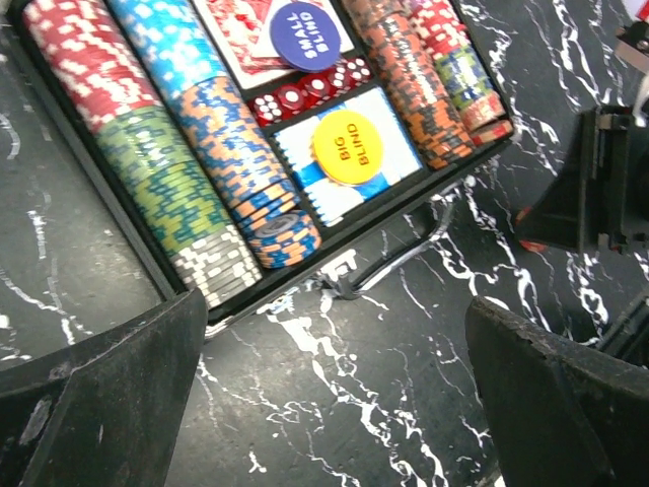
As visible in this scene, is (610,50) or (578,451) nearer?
(578,451)

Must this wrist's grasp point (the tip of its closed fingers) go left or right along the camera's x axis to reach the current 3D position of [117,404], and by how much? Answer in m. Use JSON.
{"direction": "left", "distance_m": 0.046}

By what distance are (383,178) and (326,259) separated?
0.074m

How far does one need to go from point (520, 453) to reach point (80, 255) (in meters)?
0.241

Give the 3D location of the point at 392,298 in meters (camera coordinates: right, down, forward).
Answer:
(0.051, 0.041, 0.324)

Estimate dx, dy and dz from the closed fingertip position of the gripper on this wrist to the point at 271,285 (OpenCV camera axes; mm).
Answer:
(-33, 5, 106)

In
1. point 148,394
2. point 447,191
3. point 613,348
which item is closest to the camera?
point 148,394

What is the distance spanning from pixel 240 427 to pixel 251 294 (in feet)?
0.294

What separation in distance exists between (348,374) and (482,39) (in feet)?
1.049

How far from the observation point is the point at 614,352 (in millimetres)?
408

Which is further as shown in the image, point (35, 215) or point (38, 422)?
point (35, 215)

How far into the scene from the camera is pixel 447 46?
1.046 ft

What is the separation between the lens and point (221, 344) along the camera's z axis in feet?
0.895

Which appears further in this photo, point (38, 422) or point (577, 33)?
point (577, 33)

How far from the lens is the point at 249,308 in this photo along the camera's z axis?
0.248m

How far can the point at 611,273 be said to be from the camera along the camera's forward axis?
0.422 m

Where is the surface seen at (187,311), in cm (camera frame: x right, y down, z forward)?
(-4.1, 2.1, 13.3)

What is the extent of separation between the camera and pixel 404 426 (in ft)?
1.027

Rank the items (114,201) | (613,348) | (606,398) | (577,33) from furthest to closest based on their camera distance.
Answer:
(577,33)
(613,348)
(114,201)
(606,398)

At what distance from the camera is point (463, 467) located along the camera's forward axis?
32.8 centimetres

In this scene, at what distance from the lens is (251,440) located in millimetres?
272

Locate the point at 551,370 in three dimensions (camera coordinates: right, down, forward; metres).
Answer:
(0.046, 0.026, 0.087)

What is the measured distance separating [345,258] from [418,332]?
0.318 feet

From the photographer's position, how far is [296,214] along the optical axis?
0.266 m

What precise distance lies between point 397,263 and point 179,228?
158 mm

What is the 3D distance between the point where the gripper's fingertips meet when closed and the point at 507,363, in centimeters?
6.0

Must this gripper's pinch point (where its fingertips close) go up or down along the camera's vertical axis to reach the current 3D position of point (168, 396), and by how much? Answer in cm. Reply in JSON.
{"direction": "down", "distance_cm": 2.2}
